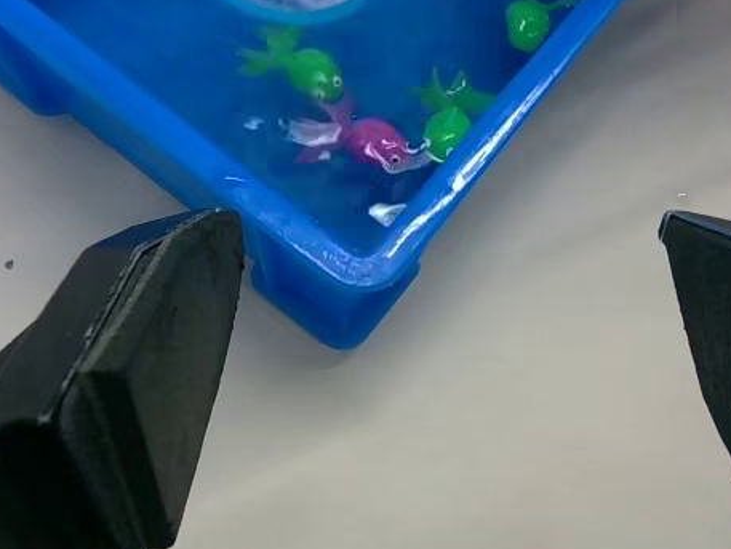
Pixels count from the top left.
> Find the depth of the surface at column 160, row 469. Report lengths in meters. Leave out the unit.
0.069
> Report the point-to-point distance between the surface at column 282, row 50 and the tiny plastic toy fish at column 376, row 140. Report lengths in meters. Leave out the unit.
0.048
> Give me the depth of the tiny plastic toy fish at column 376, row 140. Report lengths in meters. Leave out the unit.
0.222
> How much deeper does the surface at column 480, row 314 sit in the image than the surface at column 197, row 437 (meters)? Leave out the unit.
0.149
